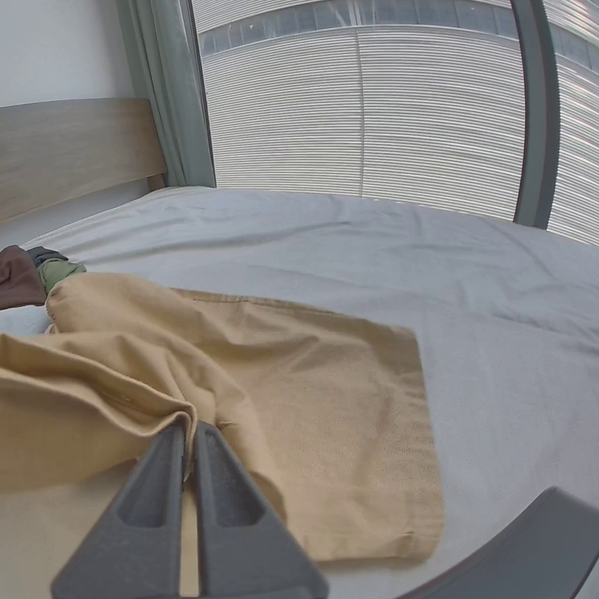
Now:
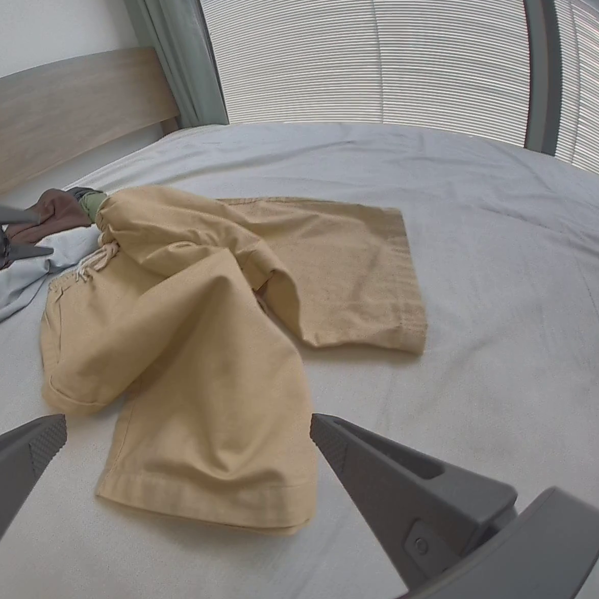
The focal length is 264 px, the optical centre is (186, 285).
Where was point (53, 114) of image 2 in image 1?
[34, 156]
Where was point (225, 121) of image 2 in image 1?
[212, 184]
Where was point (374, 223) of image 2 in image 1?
[383, 348]
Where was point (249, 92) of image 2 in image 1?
[237, 152]
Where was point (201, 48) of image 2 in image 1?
[195, 106]
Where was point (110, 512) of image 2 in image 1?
out of view
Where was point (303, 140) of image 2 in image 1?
[294, 216]
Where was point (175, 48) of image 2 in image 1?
[170, 103]
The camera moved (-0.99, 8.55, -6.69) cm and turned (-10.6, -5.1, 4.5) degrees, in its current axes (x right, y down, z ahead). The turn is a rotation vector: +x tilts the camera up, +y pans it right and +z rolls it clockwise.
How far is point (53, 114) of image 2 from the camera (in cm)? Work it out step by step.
Match in image 1: (34, 156)
Lens distortion: too large to triangulate
Depth: about 83.8 cm
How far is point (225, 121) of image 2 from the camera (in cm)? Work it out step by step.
Match in image 1: (212, 184)
Lens distortion: too large to triangulate
Depth: about 116.8 cm
